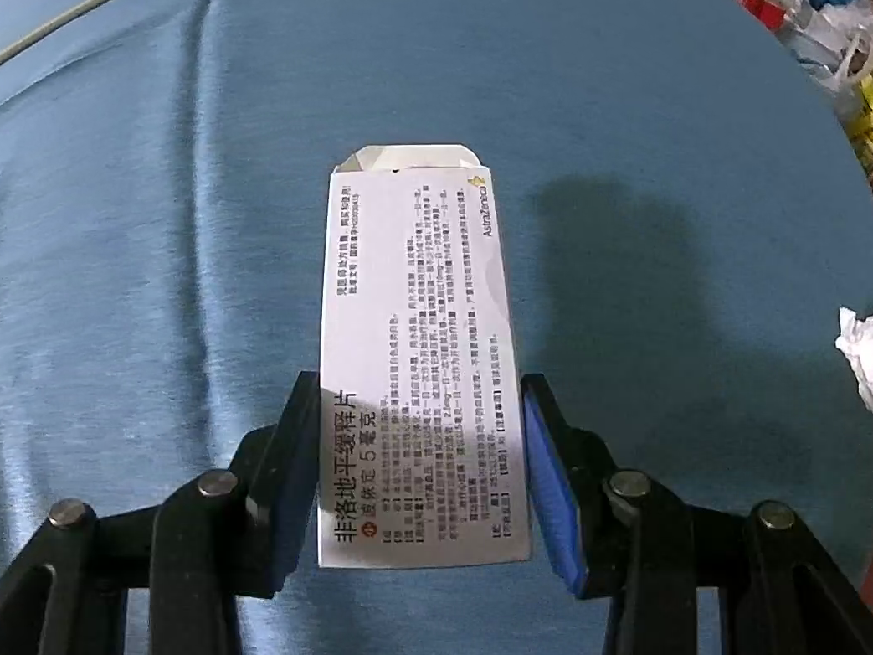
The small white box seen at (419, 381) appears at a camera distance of 112 millimetres.
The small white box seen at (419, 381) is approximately 44 millimetres in width.
